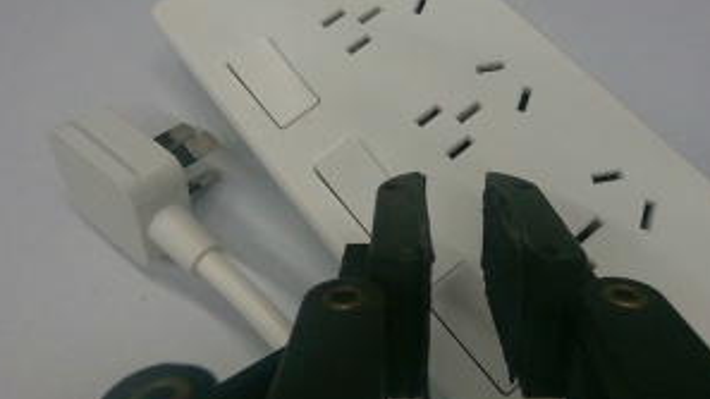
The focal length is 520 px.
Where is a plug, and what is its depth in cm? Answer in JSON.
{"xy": [123, 168], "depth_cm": 12.8}
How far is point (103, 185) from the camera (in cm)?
13.0
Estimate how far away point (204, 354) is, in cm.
14.4
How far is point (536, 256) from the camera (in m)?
0.073
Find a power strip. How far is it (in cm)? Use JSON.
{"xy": [376, 72], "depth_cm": 14.7}
